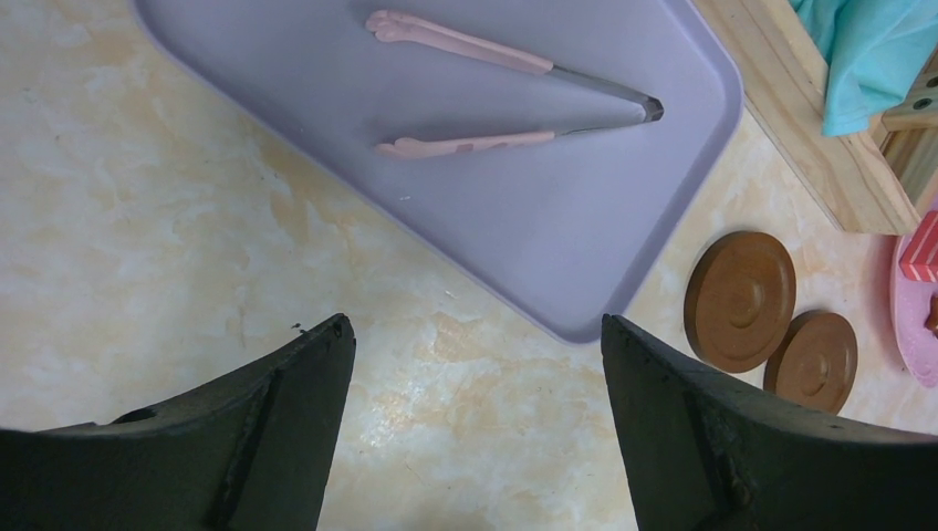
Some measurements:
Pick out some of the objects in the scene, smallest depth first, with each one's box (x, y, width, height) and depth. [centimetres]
pink tongs: [366, 10, 298, 149]; 22.5 cm
gray tray: [131, 0, 611, 343]; 29.6 cm
wooden box: [695, 0, 243, 235]; 33.5 cm
teal cloth: [790, 0, 148, 136]; 34.9 cm
brown round lid: [685, 232, 111, 141]; 36.2 cm
brown round lid: [763, 313, 94, 101]; 41.1 cm
pink plate: [890, 235, 48, 152]; 46.1 cm

